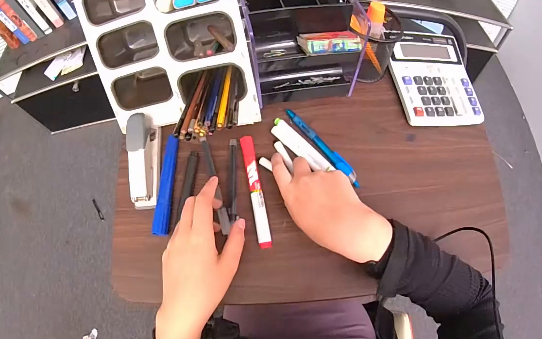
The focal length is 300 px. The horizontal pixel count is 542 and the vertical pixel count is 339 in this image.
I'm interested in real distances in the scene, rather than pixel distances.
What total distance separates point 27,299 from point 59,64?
44.46 inches

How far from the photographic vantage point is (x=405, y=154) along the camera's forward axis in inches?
15.20

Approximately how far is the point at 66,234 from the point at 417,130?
1359 millimetres

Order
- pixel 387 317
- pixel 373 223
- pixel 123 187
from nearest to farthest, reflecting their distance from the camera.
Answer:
pixel 373 223
pixel 123 187
pixel 387 317

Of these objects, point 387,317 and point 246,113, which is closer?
point 246,113

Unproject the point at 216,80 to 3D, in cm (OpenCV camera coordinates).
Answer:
(-6.9, -12.1, 38.6)

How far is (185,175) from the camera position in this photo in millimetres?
380

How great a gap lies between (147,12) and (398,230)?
1.200 feet

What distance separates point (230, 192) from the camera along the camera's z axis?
1.210 feet

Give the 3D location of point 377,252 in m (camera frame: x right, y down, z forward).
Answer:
(0.106, 0.076, 0.268)

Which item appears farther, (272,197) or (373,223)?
(272,197)

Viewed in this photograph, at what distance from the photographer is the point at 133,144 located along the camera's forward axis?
1.166 ft

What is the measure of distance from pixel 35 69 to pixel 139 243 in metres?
1.169

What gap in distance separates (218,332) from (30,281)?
134.7 centimetres

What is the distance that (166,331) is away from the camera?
0.811ft

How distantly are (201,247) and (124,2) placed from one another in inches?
15.52

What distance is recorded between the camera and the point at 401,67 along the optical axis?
0.422 meters

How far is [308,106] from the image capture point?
41.8 centimetres

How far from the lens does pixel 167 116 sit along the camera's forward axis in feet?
1.329

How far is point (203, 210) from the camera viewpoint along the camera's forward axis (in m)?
0.288

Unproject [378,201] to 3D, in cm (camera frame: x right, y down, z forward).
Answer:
(14.1, 3.8, 36.8)

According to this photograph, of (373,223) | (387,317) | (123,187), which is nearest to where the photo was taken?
(373,223)

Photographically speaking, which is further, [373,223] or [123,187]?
[123,187]
